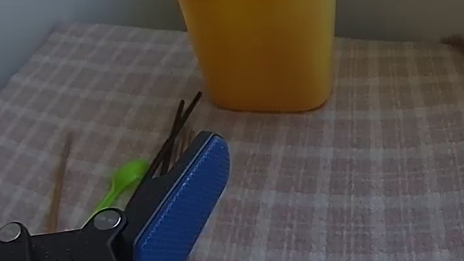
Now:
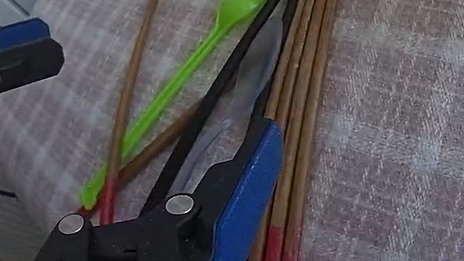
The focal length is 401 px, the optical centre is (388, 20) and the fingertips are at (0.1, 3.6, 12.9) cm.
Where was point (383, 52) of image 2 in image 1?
[223, 201]
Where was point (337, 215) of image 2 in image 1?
out of view
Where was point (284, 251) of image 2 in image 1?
out of view
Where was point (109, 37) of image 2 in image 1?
[27, 192]
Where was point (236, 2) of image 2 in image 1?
[124, 173]
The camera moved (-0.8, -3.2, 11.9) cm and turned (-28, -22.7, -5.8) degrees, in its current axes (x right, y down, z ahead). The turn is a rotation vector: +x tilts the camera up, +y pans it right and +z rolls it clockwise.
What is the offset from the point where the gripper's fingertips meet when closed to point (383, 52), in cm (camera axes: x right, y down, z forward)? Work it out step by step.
Match in image 1: (223, 201)
Lens distortion: too large to triangulate
Estimated depth ≈ 19.0 cm
Right of the camera = (x - centre x) * depth / focal length = (383 - 388) * 19.0 / 401 = -0.2 cm
Down from the camera = (y - centre y) * depth / focal length = (52 - 20) * 19.0 / 401 = 1.5 cm
Offset = (right, down, depth) - fingertips = (-0.2, 1.5, 19.0) - (0.1, 3.6, 12.9) = (-0.3, -2.1, 6.1) cm
Would the fingertips close on that exact spot? no
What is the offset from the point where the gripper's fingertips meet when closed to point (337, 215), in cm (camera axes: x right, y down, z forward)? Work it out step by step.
Match in image 1: out of view, so can't triangulate
Estimated depth ≈ 15.0 cm
Right of the camera ≈ -2.1 cm
Down from the camera ≈ 8.0 cm
Offset = (right, down, depth) - fingertips = (-2.1, 8.0, 15.0) - (0.1, 3.6, 12.9) = (-2.2, 4.4, 2.1) cm
Would the fingertips close on that exact spot? no
